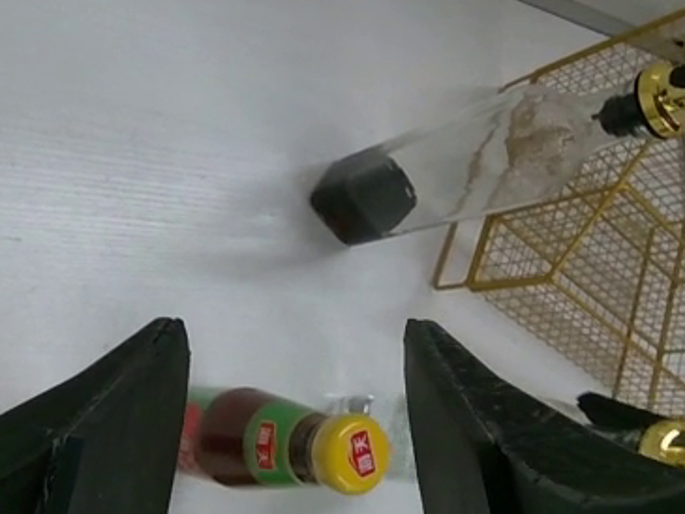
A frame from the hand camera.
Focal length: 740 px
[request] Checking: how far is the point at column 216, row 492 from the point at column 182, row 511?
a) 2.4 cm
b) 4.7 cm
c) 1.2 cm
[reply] a
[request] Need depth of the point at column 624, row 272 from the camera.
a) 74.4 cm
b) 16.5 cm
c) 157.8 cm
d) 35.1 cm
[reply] a
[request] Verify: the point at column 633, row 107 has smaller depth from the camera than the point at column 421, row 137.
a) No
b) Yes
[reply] b
